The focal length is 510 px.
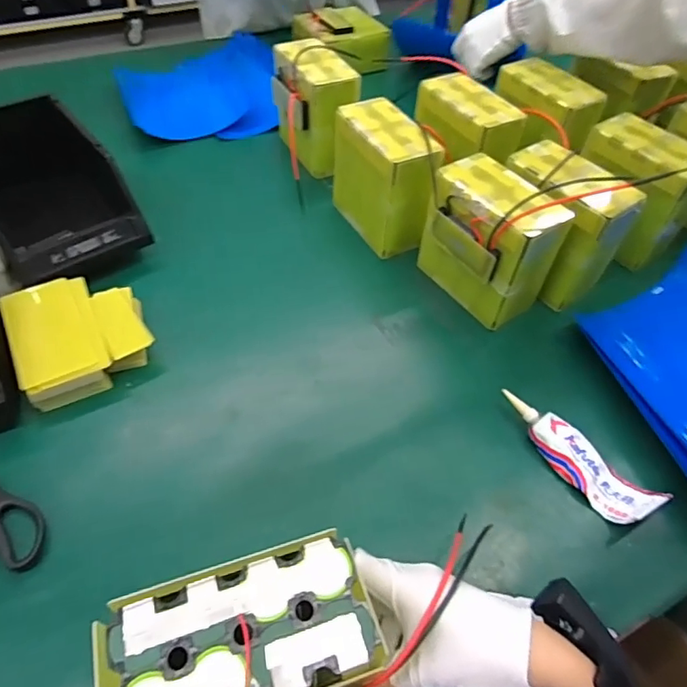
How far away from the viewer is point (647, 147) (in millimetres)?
618

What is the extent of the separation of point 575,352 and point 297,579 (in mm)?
421

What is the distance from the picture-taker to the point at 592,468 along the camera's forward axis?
1.614 ft

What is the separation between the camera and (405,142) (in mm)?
605

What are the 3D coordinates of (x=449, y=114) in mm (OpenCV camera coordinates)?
(141, -304, 674)

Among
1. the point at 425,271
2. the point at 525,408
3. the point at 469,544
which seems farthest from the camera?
the point at 425,271

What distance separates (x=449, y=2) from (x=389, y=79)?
215 millimetres

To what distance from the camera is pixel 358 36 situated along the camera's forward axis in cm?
99.4

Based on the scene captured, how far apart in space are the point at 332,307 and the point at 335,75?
13.23 inches

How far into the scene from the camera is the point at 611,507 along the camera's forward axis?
0.476 meters

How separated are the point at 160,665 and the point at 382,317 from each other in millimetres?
428

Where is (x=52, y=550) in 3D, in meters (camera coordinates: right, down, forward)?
(-0.247, 0.176, 0.430)

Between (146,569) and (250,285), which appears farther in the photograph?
(250,285)

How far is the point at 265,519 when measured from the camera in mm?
446

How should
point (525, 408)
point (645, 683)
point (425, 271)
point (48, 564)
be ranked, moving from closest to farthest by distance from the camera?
point (48, 564), point (525, 408), point (425, 271), point (645, 683)

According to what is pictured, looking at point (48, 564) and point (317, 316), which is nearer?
point (48, 564)

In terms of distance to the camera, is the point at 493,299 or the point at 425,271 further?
the point at 425,271

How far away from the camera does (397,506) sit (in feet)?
1.503

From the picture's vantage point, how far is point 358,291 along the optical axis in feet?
2.092

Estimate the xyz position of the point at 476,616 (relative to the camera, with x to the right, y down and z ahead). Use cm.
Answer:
(8.5, 17.4, 32.5)

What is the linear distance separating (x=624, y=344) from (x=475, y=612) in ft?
1.294

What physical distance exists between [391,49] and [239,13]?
326 millimetres

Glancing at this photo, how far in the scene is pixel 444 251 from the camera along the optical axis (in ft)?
1.968
